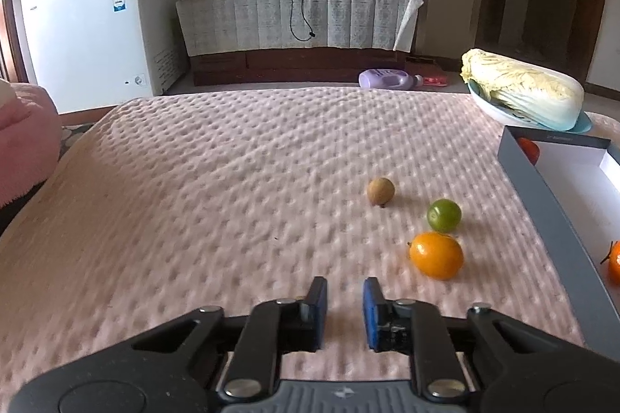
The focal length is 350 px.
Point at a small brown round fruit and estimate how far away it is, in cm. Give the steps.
Pixel: (381, 189)
Edges: (369, 201), (390, 181)
Span in pixels = √((390 - 369)² + (201 - 181)²) = 29 px
Physical span ≈ 2.6 cm
Distance = focal length × physical span / span in pixels = 350 × 2.6 / 29 = 31.4 cm
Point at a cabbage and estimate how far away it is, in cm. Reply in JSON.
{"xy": [547, 96], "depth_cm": 40.1}
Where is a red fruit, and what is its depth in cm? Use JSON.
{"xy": [524, 141], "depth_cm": 33.9}
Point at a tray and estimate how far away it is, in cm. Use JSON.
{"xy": [586, 197], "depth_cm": 31.8}
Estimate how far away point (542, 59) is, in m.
2.587
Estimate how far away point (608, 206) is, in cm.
31.0
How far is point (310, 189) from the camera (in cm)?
31.7
